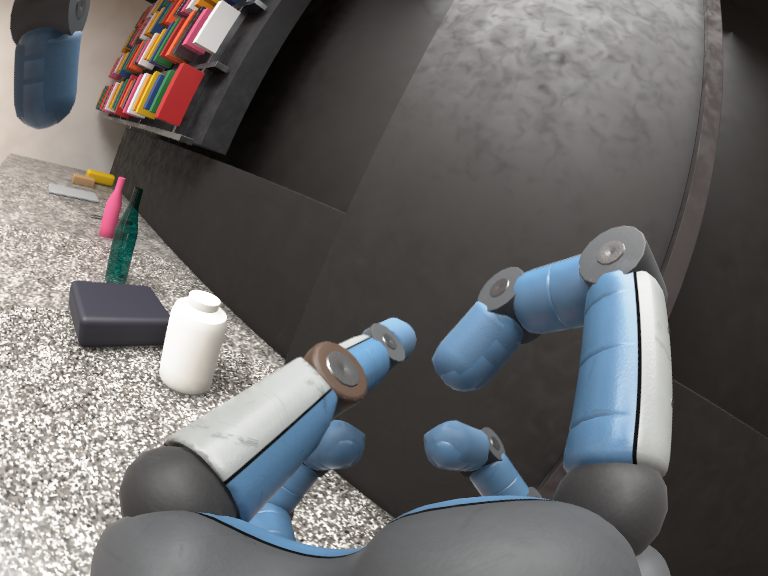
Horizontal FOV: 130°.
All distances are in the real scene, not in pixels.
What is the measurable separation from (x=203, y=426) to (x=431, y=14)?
4.656 ft

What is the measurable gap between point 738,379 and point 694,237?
0.639 meters

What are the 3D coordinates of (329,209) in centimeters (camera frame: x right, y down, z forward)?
(-13.4, -19.3, 81.2)

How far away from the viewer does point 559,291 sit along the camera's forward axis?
87 mm

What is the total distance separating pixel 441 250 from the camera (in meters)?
0.471

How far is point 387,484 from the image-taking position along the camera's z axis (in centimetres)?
48.5

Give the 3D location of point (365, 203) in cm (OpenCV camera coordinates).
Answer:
(-3.0, -13.7, 53.6)

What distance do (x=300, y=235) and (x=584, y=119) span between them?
695 mm

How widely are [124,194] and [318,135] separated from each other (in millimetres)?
1469

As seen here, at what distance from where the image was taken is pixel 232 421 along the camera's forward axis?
6.0cm

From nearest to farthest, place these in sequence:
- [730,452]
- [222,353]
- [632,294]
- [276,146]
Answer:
[632,294] → [730,452] → [222,353] → [276,146]

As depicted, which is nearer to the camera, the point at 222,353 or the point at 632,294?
the point at 632,294

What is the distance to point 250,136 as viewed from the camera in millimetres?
1378

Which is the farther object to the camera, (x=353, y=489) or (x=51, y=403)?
(x=353, y=489)

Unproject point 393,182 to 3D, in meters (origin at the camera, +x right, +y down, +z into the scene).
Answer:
(0.015, -0.166, 0.514)

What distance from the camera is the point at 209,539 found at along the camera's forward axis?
34mm

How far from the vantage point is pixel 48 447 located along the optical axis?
0.251 metres

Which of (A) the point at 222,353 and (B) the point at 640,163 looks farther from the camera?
(A) the point at 222,353

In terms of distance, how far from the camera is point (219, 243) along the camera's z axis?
3.373 ft

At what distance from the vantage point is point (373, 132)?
1.054 m

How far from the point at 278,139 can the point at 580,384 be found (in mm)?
1459

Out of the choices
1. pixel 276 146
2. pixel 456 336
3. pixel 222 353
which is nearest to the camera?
pixel 456 336

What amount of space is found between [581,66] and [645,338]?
53.3 cm
